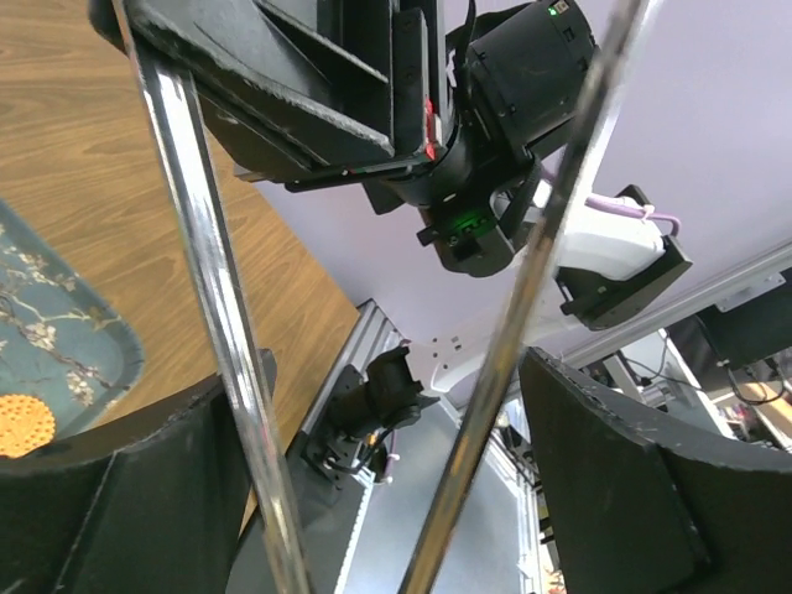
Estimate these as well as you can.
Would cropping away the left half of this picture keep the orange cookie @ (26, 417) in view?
no
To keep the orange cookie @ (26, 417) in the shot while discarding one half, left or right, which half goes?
right
